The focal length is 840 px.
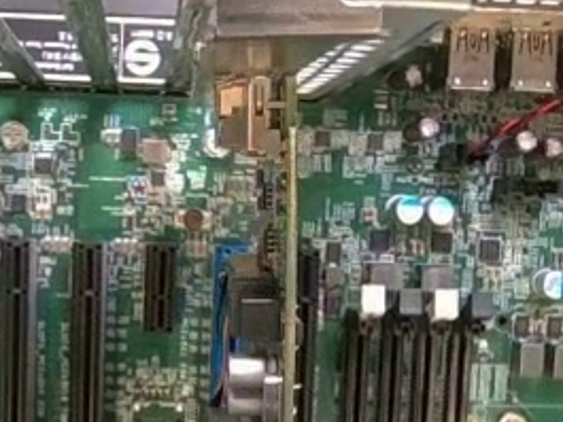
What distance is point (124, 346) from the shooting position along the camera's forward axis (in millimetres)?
240

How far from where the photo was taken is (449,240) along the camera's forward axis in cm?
25.5

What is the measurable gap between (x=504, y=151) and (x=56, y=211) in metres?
0.132

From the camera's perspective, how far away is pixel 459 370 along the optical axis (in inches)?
9.93

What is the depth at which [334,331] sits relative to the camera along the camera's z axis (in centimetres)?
25.0

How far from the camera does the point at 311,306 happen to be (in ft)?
0.782

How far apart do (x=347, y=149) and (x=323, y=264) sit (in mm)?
34

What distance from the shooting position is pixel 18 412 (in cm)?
22.7

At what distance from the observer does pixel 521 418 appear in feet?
0.844

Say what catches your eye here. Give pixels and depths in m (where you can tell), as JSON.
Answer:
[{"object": "green motherboard", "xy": [139, 293], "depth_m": 0.241}, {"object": "gpu", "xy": [279, 338]}]

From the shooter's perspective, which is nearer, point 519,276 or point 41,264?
point 41,264

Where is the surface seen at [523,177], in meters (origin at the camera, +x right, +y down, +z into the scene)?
(0.069, -0.009, 0.253)

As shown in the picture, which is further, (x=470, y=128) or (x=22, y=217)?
(x=470, y=128)

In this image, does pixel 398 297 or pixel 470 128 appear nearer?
pixel 398 297

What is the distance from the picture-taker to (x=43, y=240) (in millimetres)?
237

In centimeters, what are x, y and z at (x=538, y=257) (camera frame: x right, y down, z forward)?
(7.6, 1.5, 26.0)

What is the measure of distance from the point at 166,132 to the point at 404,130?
7.0 cm

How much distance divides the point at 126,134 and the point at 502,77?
0.106m
